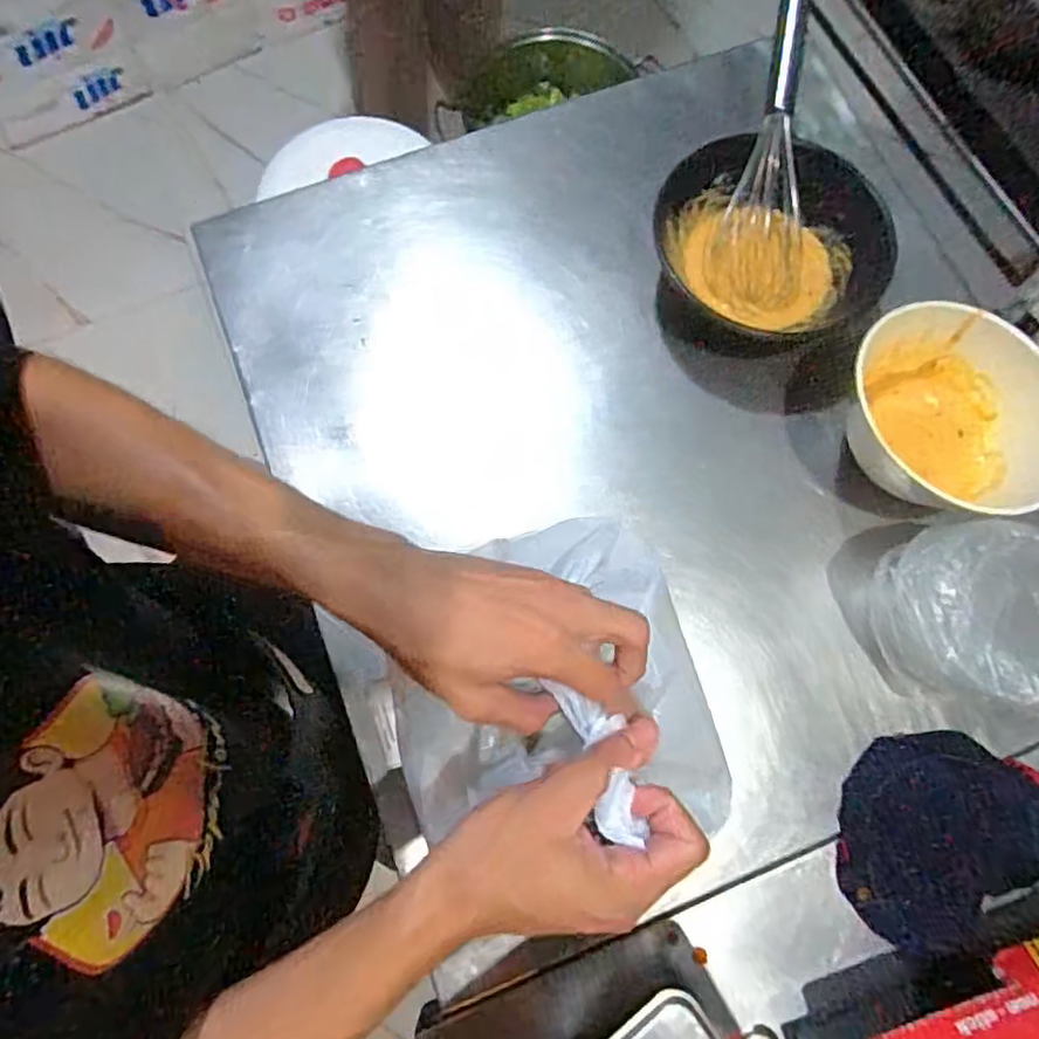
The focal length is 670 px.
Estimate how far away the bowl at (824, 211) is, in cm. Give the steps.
Opposite edges: (654, 243), (898, 244)
True span ≈ 21.3 cm
Span in the image = √((898 − 654)² + (244 − 243)²) = 244 px
Depth = focal length × true span / span in the image = 670 × 21.3 / 244 = 58.5 cm
